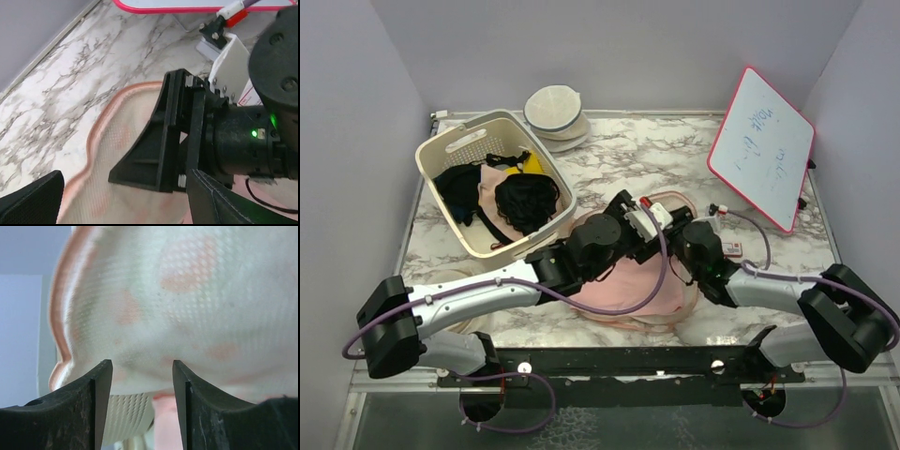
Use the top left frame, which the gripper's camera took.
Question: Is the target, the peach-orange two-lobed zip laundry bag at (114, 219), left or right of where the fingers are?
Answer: left

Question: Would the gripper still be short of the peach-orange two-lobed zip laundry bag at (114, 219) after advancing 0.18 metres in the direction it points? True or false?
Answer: false

